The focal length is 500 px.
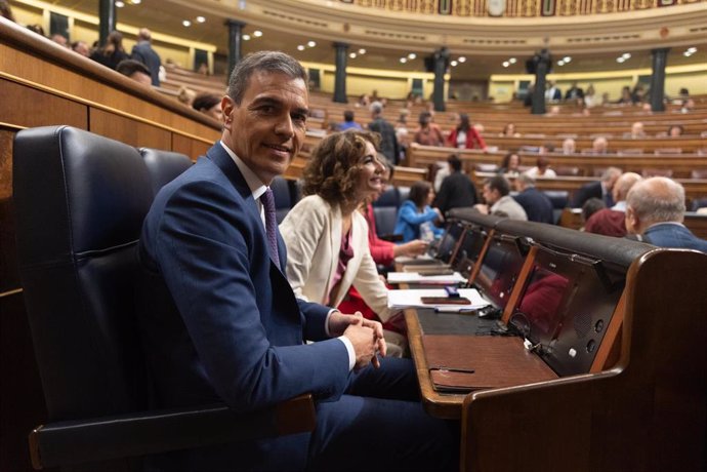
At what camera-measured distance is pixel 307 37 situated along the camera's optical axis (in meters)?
12.6

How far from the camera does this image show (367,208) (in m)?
2.68

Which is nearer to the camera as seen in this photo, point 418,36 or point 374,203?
point 374,203

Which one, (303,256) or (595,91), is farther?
(595,91)

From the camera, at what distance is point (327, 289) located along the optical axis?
1.63 m

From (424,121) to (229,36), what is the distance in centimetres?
608

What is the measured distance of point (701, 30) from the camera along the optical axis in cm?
1108

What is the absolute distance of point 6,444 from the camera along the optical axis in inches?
38.6

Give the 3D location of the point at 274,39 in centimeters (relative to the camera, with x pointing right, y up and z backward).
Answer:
(-201, 497, -1270)

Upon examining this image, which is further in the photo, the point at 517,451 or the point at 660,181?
the point at 660,181

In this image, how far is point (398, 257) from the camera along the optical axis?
2.53m

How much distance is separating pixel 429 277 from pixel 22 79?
1487 millimetres

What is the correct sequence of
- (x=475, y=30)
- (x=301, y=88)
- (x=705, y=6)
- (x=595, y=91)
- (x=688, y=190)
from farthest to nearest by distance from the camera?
(x=595, y=91), (x=475, y=30), (x=705, y=6), (x=688, y=190), (x=301, y=88)

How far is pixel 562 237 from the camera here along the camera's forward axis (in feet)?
4.04

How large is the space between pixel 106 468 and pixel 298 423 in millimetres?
309

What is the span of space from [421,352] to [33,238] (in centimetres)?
74

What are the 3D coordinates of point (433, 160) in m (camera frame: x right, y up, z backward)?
(1.14, 1.07, -7.13)

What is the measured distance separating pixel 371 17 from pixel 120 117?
11.9 meters

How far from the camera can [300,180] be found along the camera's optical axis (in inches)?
72.0

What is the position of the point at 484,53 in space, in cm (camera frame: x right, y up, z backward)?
(342, 477, -1316)

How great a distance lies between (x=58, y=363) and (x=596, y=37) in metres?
13.9

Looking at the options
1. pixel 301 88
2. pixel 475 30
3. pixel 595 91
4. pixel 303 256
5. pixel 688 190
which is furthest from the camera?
pixel 595 91

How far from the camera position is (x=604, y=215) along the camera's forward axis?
114 inches
